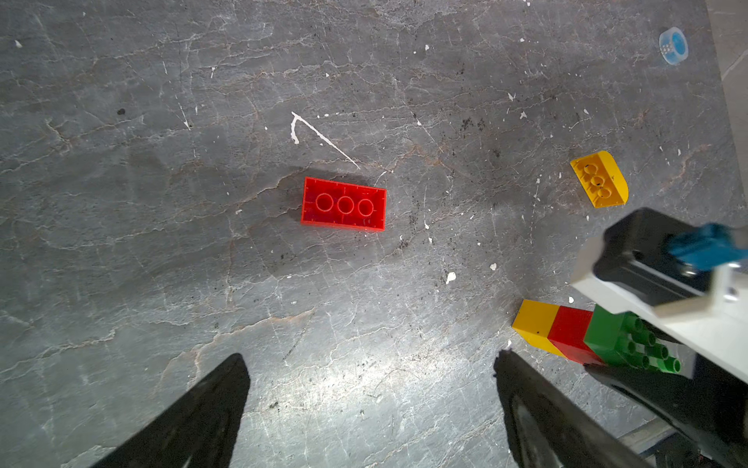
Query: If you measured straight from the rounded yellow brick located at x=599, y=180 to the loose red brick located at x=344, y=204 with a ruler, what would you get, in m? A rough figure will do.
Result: 0.31
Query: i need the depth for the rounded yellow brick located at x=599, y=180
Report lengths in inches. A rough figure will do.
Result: 12
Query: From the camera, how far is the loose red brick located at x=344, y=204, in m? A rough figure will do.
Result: 0.20
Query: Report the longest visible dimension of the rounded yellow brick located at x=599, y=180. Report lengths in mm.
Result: 65
